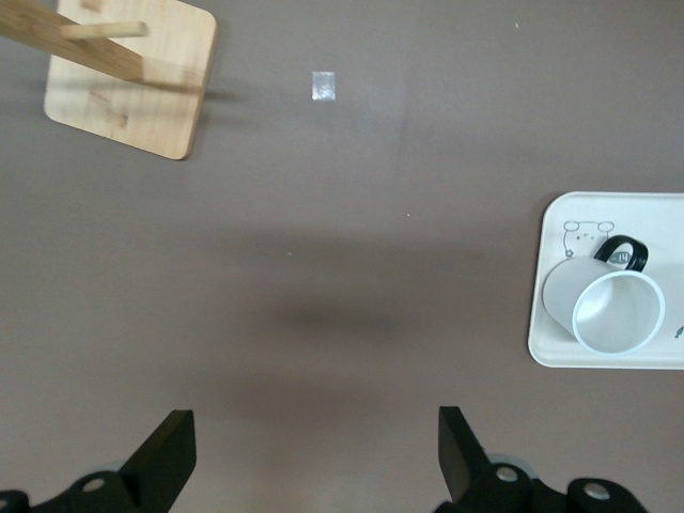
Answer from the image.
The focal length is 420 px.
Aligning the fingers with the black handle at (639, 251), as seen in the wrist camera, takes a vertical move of 49 mm up.
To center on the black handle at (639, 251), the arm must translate right.
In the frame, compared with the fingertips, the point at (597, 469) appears lower.
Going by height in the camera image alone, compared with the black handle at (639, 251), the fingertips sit lower.
